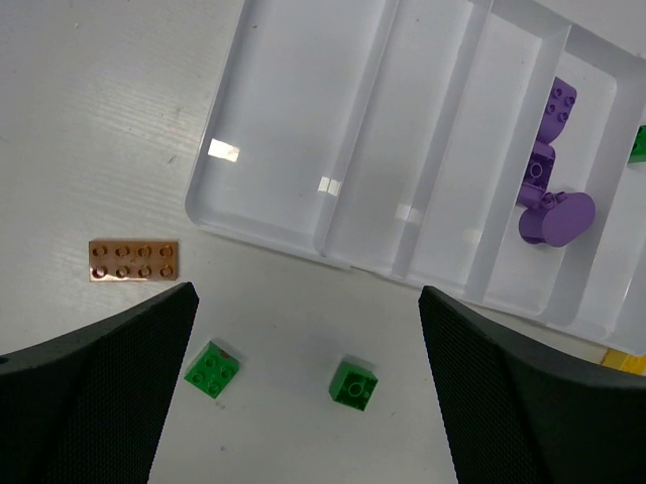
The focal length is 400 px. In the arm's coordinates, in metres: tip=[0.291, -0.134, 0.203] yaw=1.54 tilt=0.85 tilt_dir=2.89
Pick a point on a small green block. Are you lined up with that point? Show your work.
Small green block: pixel (214, 368)
Going straight down, the gripper lands at: (260, 252)
Gap right in the image ≈ -0.038 m
Gap up in the image ≈ -0.093 m
Image right, in the arm's axes = (cos(yaw), sin(yaw)) = (cos(1.54), sin(1.54)) = (0.031, 1.000)
Image up, in the arm's axes = (-sin(yaw), cos(yaw)) = (-1.000, 0.031)
Move = gap right * image right + gap up * image up = -0.038 * (0.031, 1.000) + (-0.093) * (-1.000, 0.031) = (0.092, -0.041) m
Target = tip + move = (0.291, -0.134) + (0.092, -0.041) = (0.383, -0.175) m
Length of the move = sqrt(0.092^2 + (-0.041)^2) = 0.101 m
Lined up (within 0.02 m)? 0.101 >= 0.02, so no
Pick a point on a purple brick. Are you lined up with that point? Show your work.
Purple brick: pixel (561, 100)
Going straight down, the gripper lands at: (260, 252)
Gap right in the image ≈ 0.273 m
Gap up in the image ≈ 0.142 m
Image right, in the arm's axes = (cos(yaw), sin(yaw)) = (cos(1.54), sin(1.54)) = (0.031, 1.000)
Image up, in the arm's axes = (-sin(yaw), cos(yaw)) = (-1.000, 0.031)
Move = gap right * image right + gap up * image up = 0.273 * (0.031, 1.000) + 0.142 * (-1.000, 0.031) = (-0.134, 0.277) m
Target = tip + move = (0.291, -0.134) + (-0.134, 0.277) = (0.157, 0.143) m
Length of the move = sqrt((-0.134)^2 + 0.277^2) = 0.308 m
Lined up (within 0.02 m)? 0.308 >= 0.02, so no
